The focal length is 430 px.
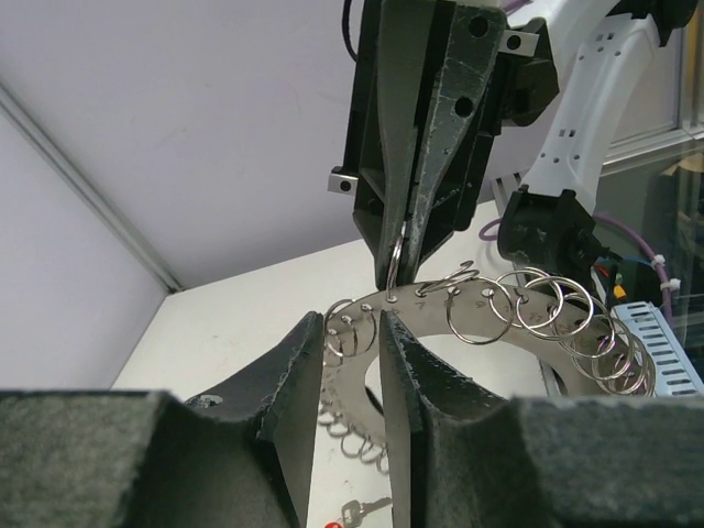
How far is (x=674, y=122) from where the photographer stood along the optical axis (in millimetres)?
648

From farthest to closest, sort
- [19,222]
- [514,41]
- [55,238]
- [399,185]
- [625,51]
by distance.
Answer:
1. [55,238]
2. [19,222]
3. [625,51]
4. [514,41]
5. [399,185]

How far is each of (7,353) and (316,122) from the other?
592 millimetres

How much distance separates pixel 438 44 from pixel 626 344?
0.137 m

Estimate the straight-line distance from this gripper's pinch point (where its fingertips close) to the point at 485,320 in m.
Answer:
0.045

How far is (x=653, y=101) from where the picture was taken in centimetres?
63.4

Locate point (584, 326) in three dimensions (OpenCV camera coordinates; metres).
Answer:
(0.077, 0.019, 0.143)

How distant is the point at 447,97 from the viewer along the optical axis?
17.5 cm

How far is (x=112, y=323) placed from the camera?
822 mm

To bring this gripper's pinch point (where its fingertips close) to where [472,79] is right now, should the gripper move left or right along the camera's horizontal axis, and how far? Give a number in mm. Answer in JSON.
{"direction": "right", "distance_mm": 49}

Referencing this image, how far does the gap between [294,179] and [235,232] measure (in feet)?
0.603

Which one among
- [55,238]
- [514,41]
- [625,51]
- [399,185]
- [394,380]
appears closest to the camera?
[394,380]

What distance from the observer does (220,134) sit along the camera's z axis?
736 mm

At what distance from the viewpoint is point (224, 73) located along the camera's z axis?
666 millimetres

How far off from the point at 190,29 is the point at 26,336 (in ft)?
1.763

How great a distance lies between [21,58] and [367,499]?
0.834 metres

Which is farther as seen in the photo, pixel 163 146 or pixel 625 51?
pixel 163 146

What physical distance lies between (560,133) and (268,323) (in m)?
0.495

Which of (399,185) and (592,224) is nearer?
(399,185)

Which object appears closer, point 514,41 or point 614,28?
point 514,41

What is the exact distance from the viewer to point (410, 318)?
155mm

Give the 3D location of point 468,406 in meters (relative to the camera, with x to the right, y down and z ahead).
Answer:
(0.019, 0.023, 0.071)

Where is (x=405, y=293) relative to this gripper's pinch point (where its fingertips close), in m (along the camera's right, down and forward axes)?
(0.019, -0.009, 0.005)

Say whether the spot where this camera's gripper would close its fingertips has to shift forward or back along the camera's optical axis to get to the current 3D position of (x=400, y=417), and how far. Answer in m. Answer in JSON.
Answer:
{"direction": "back", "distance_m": 0.069}

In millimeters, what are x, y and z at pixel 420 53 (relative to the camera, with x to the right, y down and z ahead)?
(28, -88, 176)

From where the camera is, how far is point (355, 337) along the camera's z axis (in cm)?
16.5

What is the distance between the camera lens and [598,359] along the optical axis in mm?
148
